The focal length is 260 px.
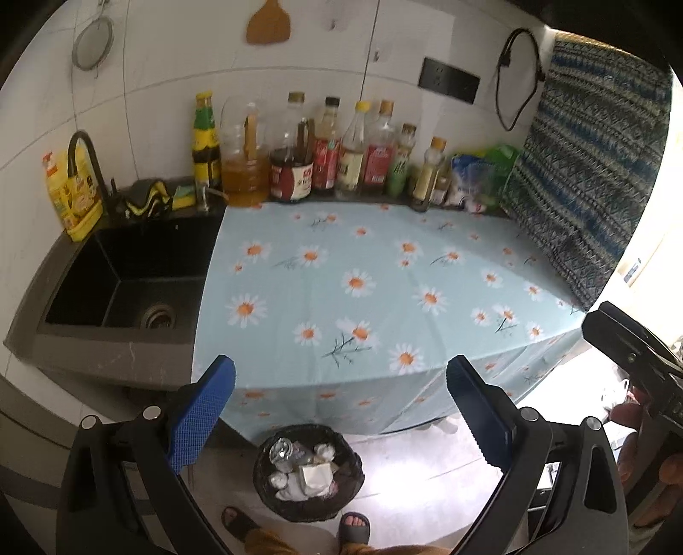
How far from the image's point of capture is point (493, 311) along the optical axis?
44.4 cm

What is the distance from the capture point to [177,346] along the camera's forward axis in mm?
317

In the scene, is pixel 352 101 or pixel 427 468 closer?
pixel 352 101

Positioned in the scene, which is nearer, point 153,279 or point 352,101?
point 352,101

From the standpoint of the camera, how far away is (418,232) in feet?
1.896

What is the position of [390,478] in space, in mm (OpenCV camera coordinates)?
(209, 839, 912)

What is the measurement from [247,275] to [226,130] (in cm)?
33.4

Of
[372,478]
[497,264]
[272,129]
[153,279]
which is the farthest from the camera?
[372,478]

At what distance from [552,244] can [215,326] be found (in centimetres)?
87.7

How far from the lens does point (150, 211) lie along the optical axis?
1.609ft

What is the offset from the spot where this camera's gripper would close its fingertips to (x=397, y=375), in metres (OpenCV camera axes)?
(0.076, 0.090, 0.213)

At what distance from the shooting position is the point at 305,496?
483 mm

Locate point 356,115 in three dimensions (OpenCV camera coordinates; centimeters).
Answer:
(2.9, -37.2, 49.1)

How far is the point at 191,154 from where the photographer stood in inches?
20.81

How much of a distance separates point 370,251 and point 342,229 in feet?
0.272

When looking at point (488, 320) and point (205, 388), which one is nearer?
point (205, 388)

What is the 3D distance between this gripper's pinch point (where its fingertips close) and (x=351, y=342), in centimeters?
24.1

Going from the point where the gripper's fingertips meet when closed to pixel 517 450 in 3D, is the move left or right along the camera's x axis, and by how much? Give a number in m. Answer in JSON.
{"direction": "right", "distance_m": 0.053}

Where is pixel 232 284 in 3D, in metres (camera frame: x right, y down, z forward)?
(-0.181, -0.002, 0.407)

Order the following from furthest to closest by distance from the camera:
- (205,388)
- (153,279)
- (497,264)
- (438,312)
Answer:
(153,279), (497,264), (438,312), (205,388)

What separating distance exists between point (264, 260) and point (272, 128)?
0.300 meters

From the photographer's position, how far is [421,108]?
541 mm

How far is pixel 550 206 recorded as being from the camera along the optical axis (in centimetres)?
56.0

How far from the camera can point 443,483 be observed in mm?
895

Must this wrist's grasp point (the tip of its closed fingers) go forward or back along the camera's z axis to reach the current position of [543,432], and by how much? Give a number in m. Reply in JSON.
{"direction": "back", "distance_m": 0.075}

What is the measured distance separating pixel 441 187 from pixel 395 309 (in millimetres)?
435

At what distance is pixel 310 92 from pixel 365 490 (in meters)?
1.373
